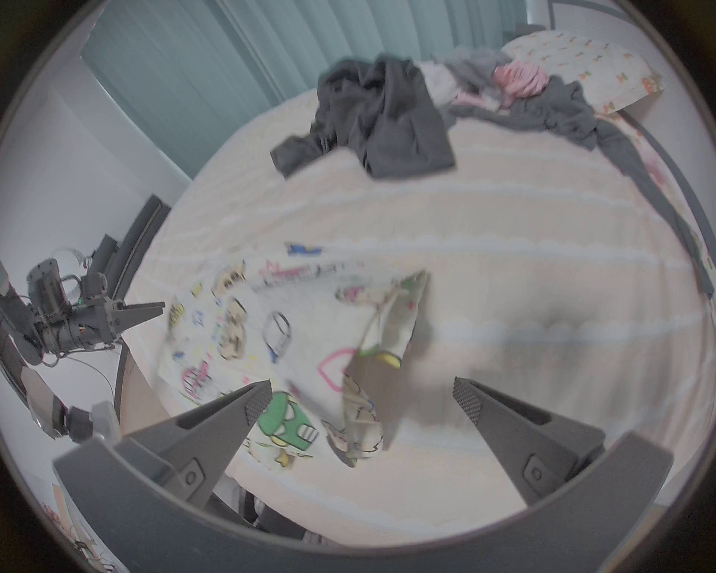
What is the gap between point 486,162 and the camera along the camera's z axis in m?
0.181

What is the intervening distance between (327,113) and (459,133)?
0.217 metres

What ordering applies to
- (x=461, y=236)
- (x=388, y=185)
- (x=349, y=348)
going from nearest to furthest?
(x=349, y=348) → (x=461, y=236) → (x=388, y=185)

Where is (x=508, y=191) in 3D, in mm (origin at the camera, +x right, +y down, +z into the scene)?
(160, -101, 158)

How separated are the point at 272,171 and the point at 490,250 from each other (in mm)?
410

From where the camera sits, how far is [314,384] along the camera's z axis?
0.292ft

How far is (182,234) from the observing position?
0.445m

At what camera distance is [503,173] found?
169 mm

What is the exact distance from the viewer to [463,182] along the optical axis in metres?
0.180

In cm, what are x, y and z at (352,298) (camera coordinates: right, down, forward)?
(-0.3, 0.6, 9.8)

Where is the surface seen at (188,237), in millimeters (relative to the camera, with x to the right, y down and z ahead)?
(-456, -136, 406)

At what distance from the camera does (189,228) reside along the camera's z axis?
43.1 cm

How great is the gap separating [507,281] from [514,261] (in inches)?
0.84

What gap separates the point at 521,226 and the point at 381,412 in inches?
7.97

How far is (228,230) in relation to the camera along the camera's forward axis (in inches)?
12.05

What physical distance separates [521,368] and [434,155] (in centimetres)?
21.9

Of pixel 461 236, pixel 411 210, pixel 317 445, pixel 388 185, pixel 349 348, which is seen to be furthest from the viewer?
pixel 388 185

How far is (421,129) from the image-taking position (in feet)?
0.595

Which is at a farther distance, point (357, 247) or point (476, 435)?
point (357, 247)

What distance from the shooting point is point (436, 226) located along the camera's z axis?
17.1 cm

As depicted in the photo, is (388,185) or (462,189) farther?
(388,185)

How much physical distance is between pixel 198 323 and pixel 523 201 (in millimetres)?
363

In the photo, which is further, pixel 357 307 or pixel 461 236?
pixel 461 236
